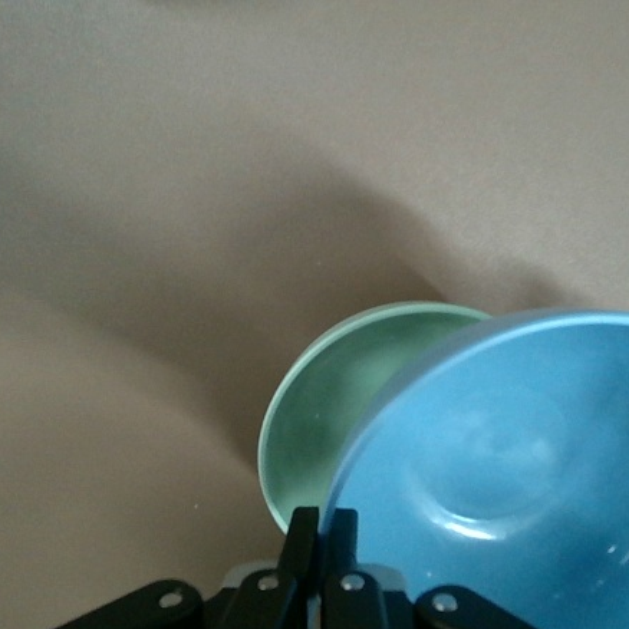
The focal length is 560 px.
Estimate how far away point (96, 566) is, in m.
0.299
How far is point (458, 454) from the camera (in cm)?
19.3
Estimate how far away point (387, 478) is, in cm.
18.8
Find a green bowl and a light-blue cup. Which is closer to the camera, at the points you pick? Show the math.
Green bowl: at (341, 372), depth ≈ 25.5 cm
Light-blue cup: at (586, 467), depth ≈ 19.1 cm
Compare the depths: 19.1 < 25.5
Answer: light-blue cup
